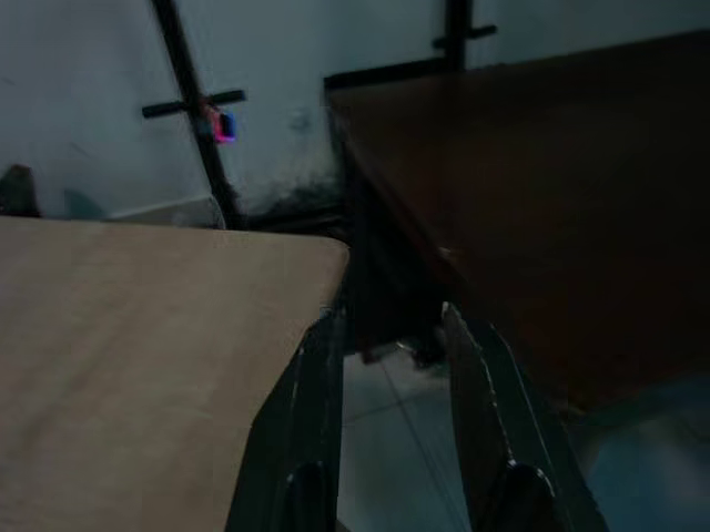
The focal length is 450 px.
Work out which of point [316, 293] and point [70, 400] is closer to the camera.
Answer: point [70, 400]
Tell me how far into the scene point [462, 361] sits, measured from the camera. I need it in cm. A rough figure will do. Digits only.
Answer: 9
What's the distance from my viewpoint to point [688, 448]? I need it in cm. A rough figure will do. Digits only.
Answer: 88
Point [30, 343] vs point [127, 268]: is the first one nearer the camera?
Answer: yes
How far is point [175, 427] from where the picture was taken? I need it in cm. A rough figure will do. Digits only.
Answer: 25
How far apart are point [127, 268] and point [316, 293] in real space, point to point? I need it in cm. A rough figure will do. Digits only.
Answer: 17
